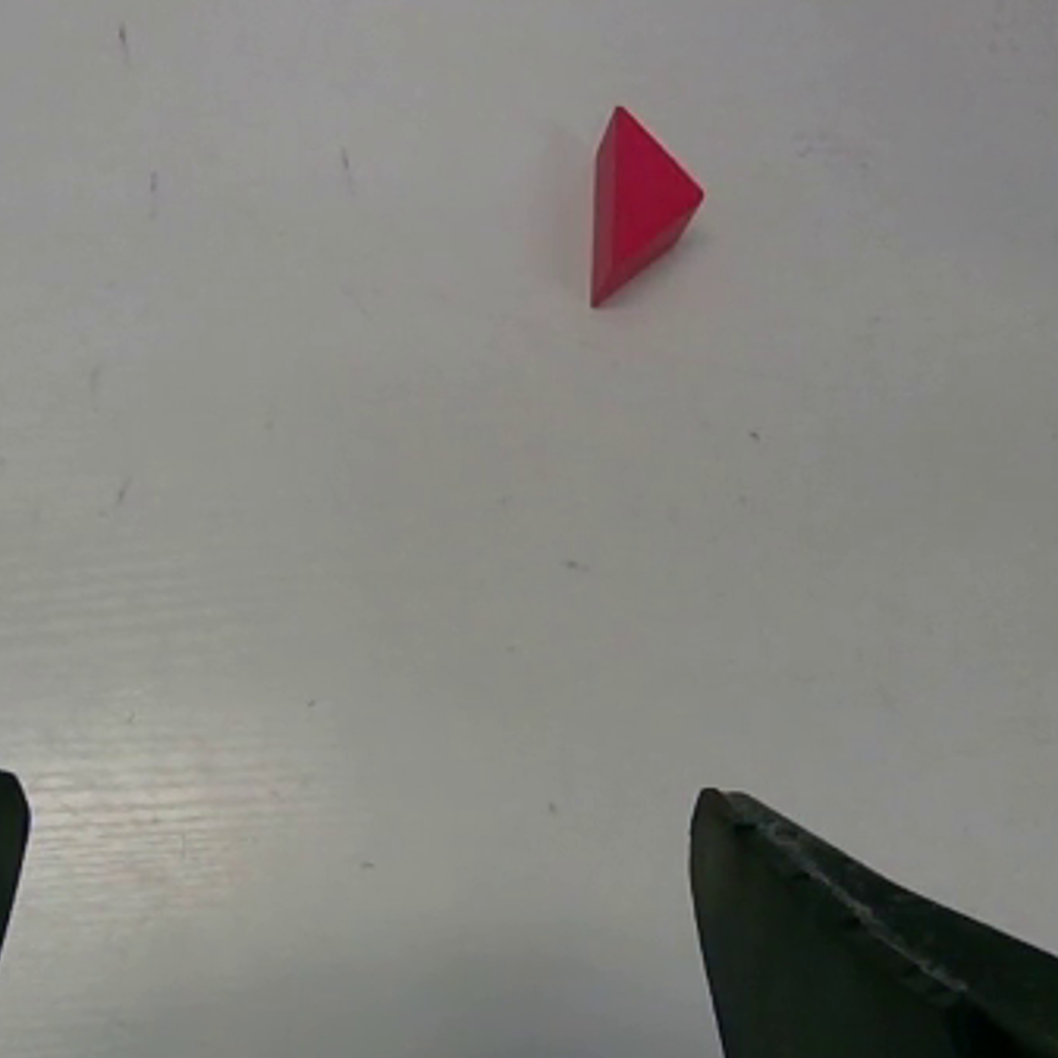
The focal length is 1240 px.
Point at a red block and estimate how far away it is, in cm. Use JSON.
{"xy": [645, 196], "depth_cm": 38.7}
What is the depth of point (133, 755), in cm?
36.4
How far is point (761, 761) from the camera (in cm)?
38.6
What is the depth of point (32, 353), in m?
0.383
